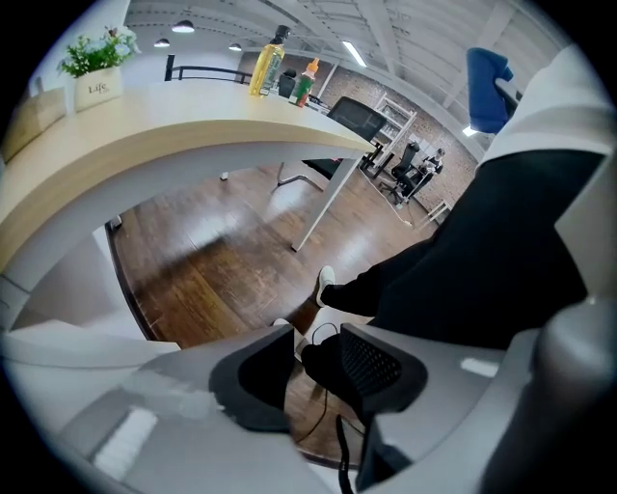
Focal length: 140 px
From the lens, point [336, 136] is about 9.6 inches away.
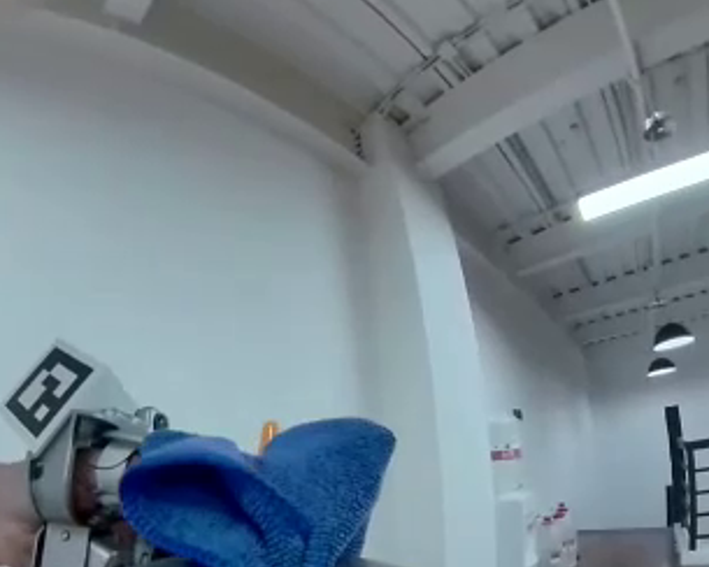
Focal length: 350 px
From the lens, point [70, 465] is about 4.7 inches away.
